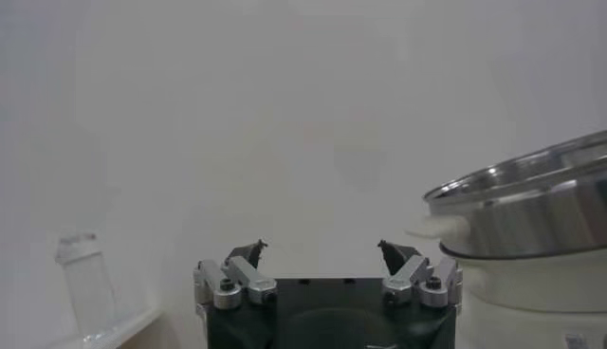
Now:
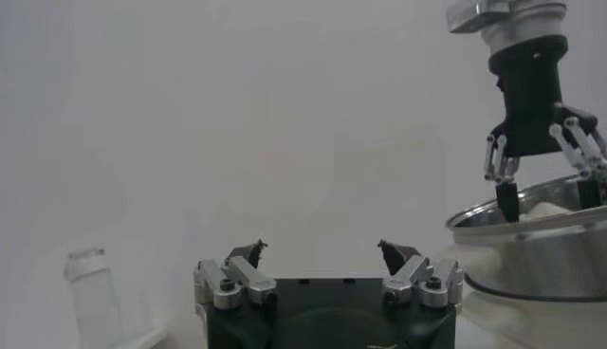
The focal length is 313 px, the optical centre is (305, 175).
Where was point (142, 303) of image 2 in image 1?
[136, 284]
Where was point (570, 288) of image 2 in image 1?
[529, 247]
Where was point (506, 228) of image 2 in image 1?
[476, 196]
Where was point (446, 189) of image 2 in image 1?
[427, 167]
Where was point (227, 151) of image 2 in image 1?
[214, 134]
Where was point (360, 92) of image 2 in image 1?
[344, 74]
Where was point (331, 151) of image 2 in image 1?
[316, 132]
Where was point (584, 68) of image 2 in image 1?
[557, 48]
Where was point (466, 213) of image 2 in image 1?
[442, 188]
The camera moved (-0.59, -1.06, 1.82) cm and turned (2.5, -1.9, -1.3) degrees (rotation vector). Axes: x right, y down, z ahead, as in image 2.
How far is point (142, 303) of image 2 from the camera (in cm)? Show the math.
Match in image 1: (136, 284)
Lens distortion: small
With the camera's turn undone = (136, 284) rotated by (-2.5, 1.9, 1.3) degrees = (144, 294)
Shift in y = 294 − 303 = -9 px, too small to triangulate
Depth by eye ≈ 65.0 cm
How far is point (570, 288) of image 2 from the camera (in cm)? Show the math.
Match in image 1: (529, 247)
Lens distortion: small
With the camera's turn undone = (529, 247) rotated by (-2.5, 1.9, 1.3) degrees = (546, 269)
Shift in x = 546 − 570 = -24 px
Pixels from centre = 546 − 305 = 241 px
Depth = (focal length × move right − pixels from centre × move ahead) ÷ shift = (313 × (-0.59) − 241 × 1.82) ÷ (-24) = (-184.67 − 438.62) ÷ (-24) = -623.29 ÷ (-24) = 26.0 cm
